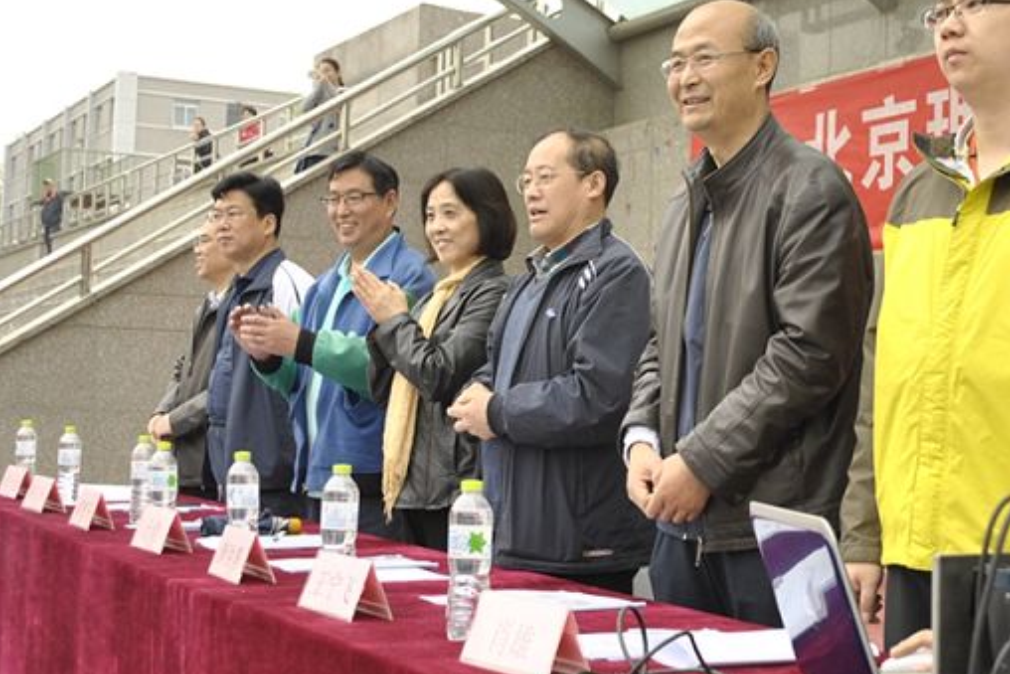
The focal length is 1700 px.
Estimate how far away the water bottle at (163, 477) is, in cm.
387.0
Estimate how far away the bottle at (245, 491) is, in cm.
320.0
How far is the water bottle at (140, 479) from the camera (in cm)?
419.9
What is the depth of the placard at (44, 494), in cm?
463.5
